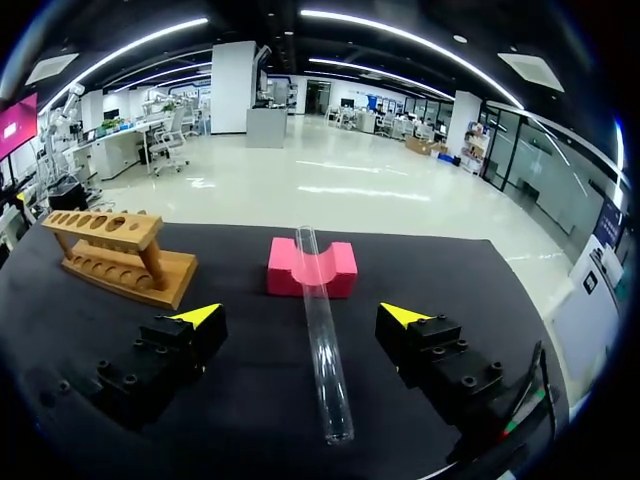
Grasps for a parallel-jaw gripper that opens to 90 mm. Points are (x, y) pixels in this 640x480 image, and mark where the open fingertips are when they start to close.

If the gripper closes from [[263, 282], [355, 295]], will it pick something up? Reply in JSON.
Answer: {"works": true}

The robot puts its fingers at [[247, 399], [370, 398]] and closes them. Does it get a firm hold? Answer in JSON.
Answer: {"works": false, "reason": "slips"}

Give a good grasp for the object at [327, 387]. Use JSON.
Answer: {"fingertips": [[263, 281], [354, 287]]}

